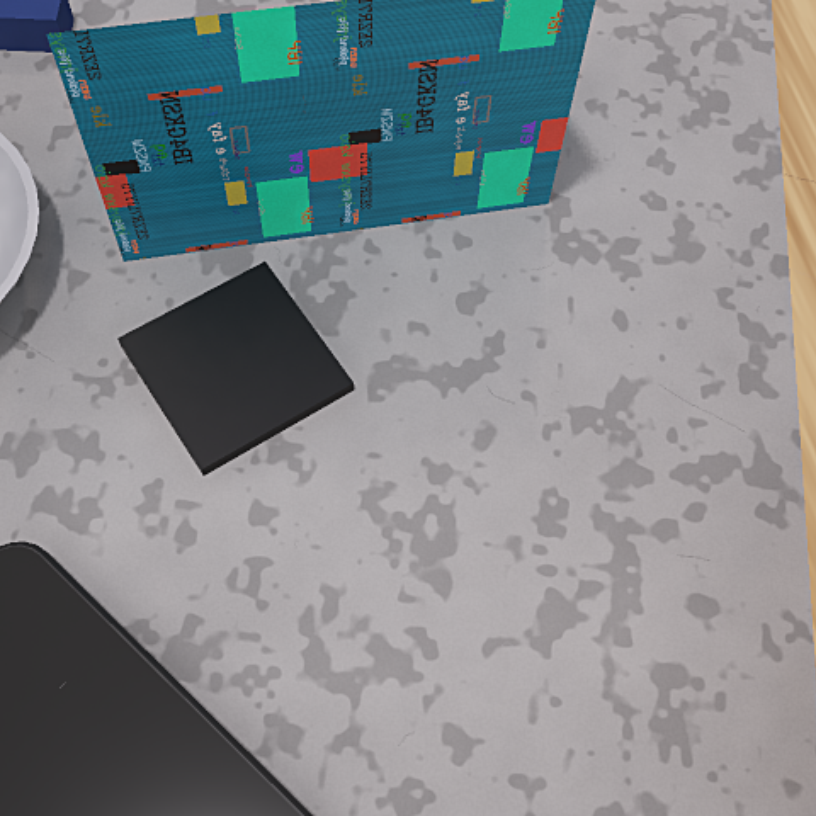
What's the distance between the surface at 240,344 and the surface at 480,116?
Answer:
9.4 centimeters.
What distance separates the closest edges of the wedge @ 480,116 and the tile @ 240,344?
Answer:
1.0 centimeters.
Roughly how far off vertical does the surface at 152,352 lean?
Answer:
90°.
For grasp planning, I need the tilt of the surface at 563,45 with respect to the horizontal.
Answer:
90°.
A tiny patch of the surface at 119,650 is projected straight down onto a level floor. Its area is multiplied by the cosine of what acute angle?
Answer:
1°.
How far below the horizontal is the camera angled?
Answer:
63°.
